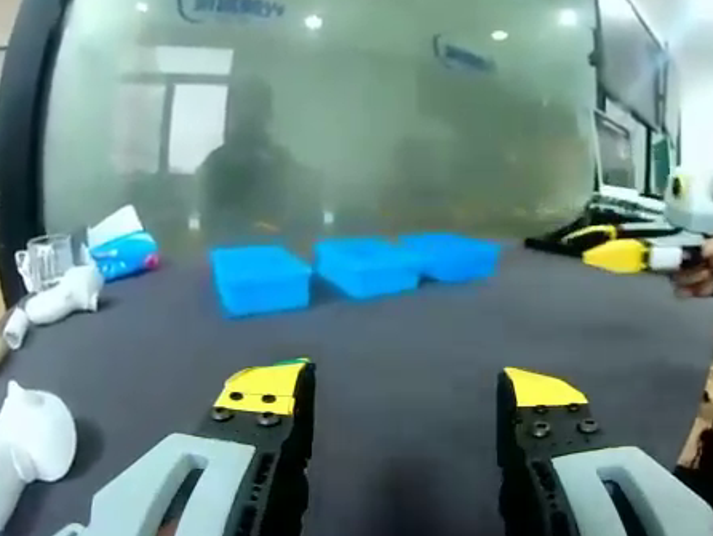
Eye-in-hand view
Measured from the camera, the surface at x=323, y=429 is 245 mm away.
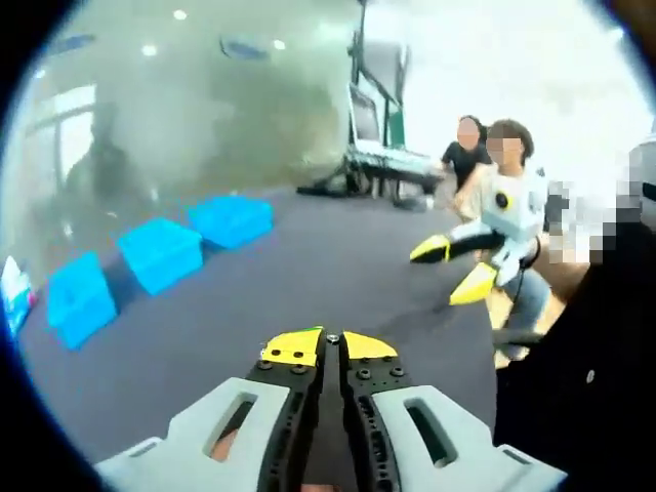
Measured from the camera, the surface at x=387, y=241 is 468 mm away.
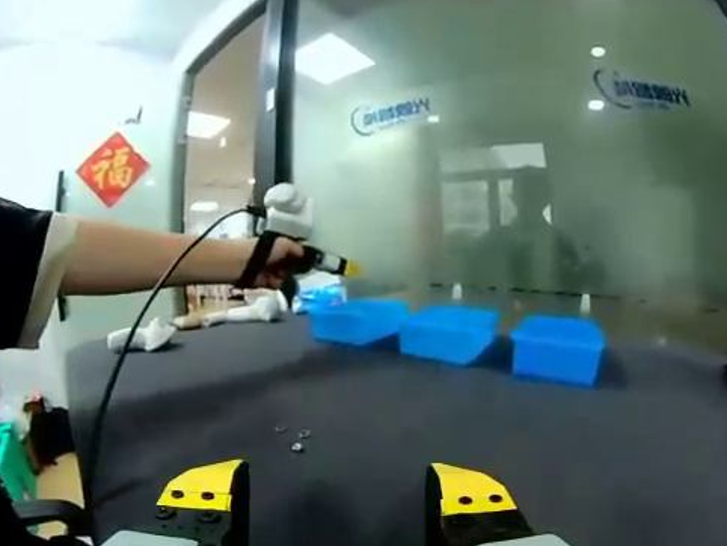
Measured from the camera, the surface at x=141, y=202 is 1410 mm away.
